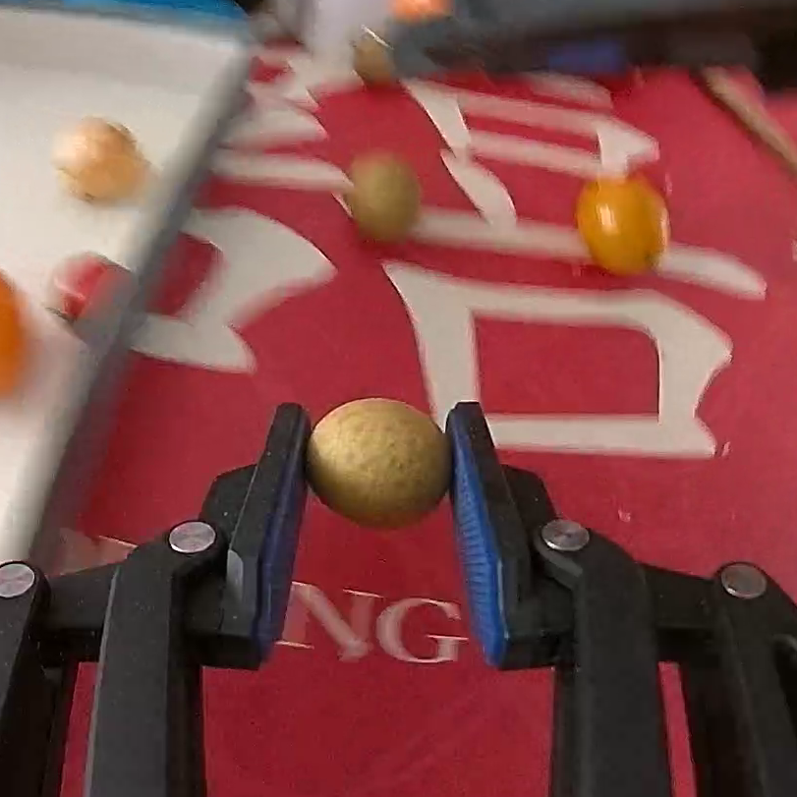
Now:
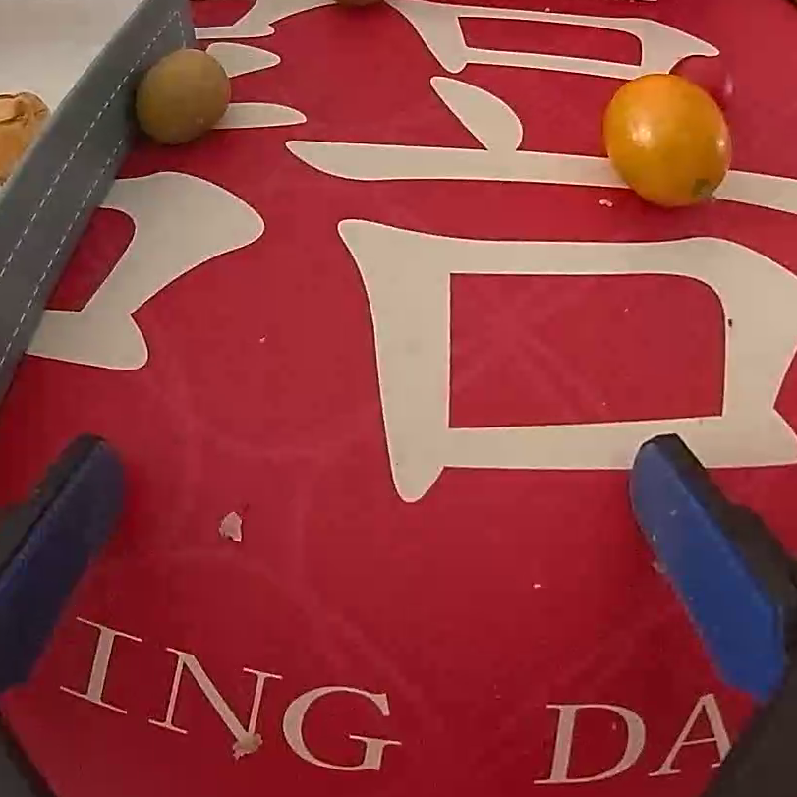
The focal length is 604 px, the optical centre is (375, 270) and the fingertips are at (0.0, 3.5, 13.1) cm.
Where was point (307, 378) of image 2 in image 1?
[376, 381]
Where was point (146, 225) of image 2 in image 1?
[228, 253]
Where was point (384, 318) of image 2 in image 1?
[427, 341]
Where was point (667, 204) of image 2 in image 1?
[621, 272]
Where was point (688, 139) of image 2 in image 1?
[640, 227]
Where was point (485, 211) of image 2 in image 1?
[491, 266]
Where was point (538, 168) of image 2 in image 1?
[527, 237]
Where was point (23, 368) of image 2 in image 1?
[133, 363]
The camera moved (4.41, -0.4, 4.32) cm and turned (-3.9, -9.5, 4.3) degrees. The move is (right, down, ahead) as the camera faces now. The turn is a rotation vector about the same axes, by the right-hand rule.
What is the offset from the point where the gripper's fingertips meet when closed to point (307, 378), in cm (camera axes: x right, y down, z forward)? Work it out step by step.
In image 1: (376, 381)
Lens distortion: small
With the camera's turn undone = (376, 381) rotated by (3.9, 9.5, -4.3) degrees = (483, 336)
Disparity in x = 483 − 307 = 176 px
Pixels from centre = 483 − 375 = 108 px
Depth = (focal length × move right − pixels from centre × move ahead) / disparity = (604 × 4.41 − 108 × 4.32) / 176 = (2663.64 − 466.56) / 176 = 2197.08 / 176 = 12.5 cm
Right of the camera = (x − centre x) × depth / focal length = (307 − 375) × 12.5 / 604 = -1.4 cm
Down from the camera = (y − centre y) × depth / focal length = (378 − 270) × 12.5 / 604 = 2.2 cm
From the fingertips = (right, down, depth) − fingertips = (-1.4, 2.2, 12.5) − (0.0, 3.5, 13.1) = (-1.4, -1.3, -0.6) cm
If I closed now, would that point be between the fingertips? maybe
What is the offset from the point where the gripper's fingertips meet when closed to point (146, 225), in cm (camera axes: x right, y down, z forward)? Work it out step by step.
In image 1: (228, 253)
Lens distortion: small
With the camera's turn undone = (228, 253) rotated by (3.9, 9.5, -4.3) degrees = (328, 220)
Disparity in x = 328 − 146 = 182 px
Pixels from centre = 328 − 375 = -47 px
Depth = (focal length × move right − pixels from centre × move ahead) / disparity = (604 × 4.41 − (-47) × 4.32) / 182 = (2663.64 − (-203.04)) / 182 = 2866.68 / 182 = 15.8 cm
Right of the camera ≈ -6.3 cm
Down from the camera ≈ -1.2 cm
From the fingertips = (right, down, depth) − fingertips = (-6.3, -1.2, 15.8) − (0.0, 3.5, 13.1) = (-6.3, -4.7, 2.7) cm
If I closed now, would that point be between the fingertips? no
